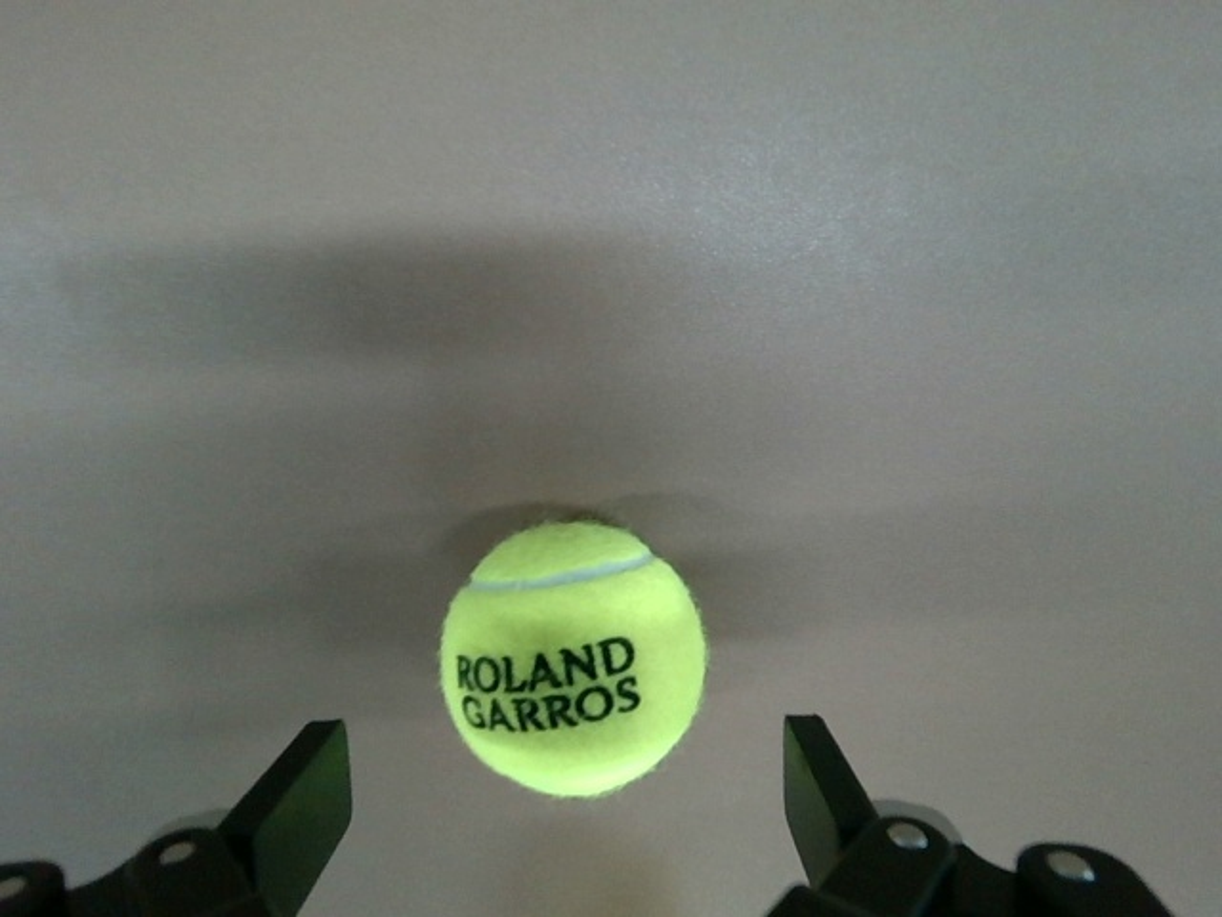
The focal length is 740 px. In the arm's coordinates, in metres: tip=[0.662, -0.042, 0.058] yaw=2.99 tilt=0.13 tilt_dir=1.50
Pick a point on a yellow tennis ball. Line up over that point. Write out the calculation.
Yellow tennis ball: at (573, 654)
Going straight down, the gripper lands at: (566, 729)
Error right in the picture: about 0.003 m
Error up in the picture: about 0.017 m
Picture right, in the arm's axes = (cos(yaw), sin(yaw)) = (cos(2.99), sin(2.99)) = (-0.989, 0.151)
Picture up, in the arm's axes = (-sin(yaw), cos(yaw)) = (-0.151, -0.989)
Move = error right * picture right + error up * picture up = 0.003 * (-0.989, 0.151) + 0.017 * (-0.151, -0.989) = (-0.006, -0.016) m
Target = tip + move = (0.662, -0.042) + (-0.006, -0.016) = (0.656, -0.058) m
Distance to move = sqrt((-0.006)^2 + (-0.016)^2) = 0.017 m
Lined up already (within 0.02 m)? 0.017 < 0.02, so yes
